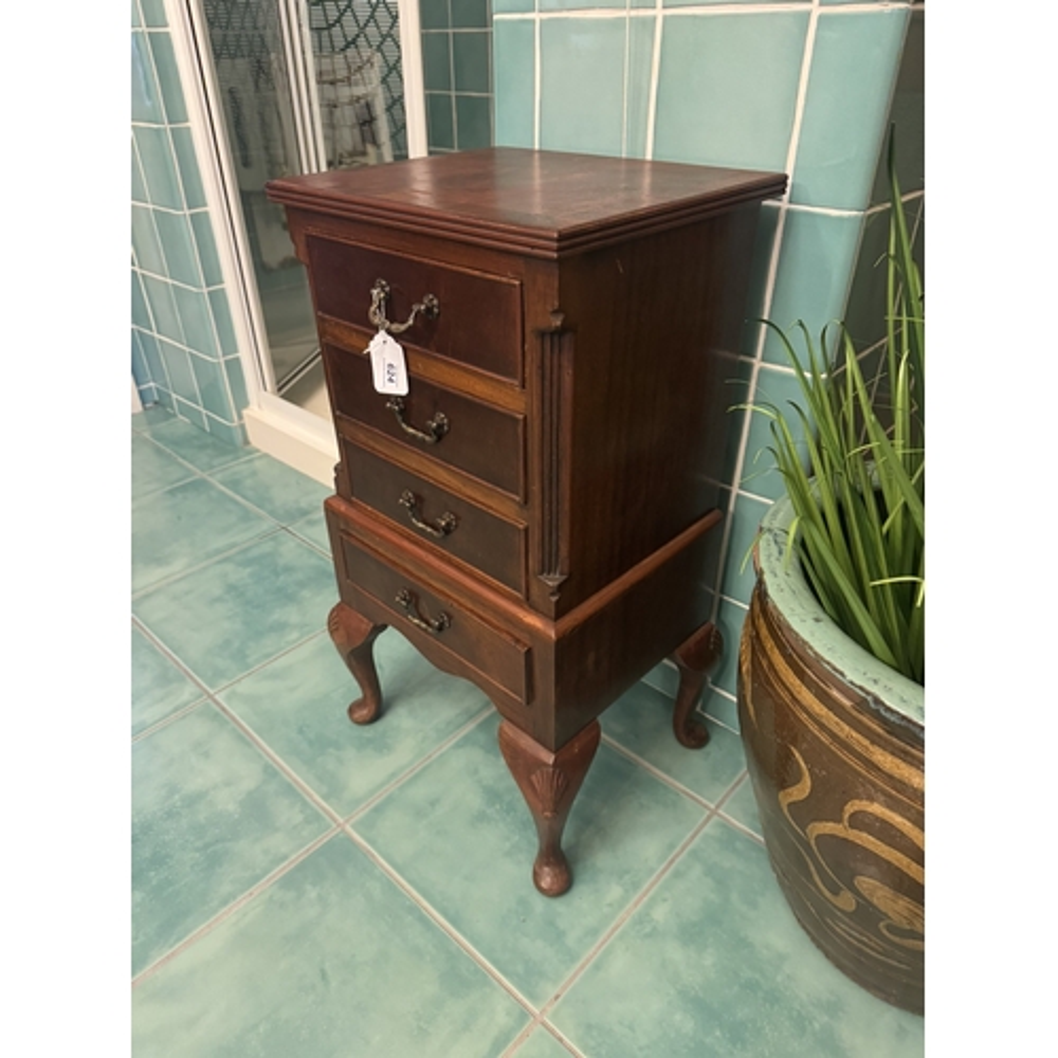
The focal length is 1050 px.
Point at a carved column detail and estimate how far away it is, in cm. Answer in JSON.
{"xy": [555, 451], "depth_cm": 92.9}
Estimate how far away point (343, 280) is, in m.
1.019
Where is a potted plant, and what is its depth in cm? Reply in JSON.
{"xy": [845, 644], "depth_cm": 89.4}
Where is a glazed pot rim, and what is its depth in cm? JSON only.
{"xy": [824, 625], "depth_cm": 91.4}
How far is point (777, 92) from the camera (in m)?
1.004
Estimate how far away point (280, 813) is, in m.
1.317
